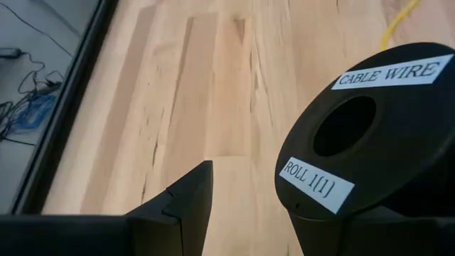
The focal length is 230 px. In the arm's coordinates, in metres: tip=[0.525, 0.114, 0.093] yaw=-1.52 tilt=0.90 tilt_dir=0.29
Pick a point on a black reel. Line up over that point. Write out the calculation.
Black reel: at (365, 174)
Spot straight below the gripper: (274, 205)
Offset right in the image ≈ 0.039 m
Offset up in the image ≈ -0.018 m, after correcting for the viewing angle (in raw pixels, the point is above the landing spot)
Image right, in the arm's axes = (cos(yaw), sin(yaw)) = (cos(-1.52), sin(-1.52)) = (0.051, -0.999)
Image up, in the arm's axes = (-sin(yaw), cos(yaw)) = (0.999, 0.051)
Move = offset right × image right + offset up × image up = 0.039 × (0.051, -0.999) + (-0.018) × (0.999, 0.051) = (-0.016, -0.040) m
Goal = tip + move = (0.525, 0.114) + (-0.016, -0.040) = (0.509, 0.074) m
Distance to move = √((-0.016)² + (-0.040)²) = 0.043 m
Lined up before the move (within 0.02 m)? 0.043 ≥ 0.02, so no
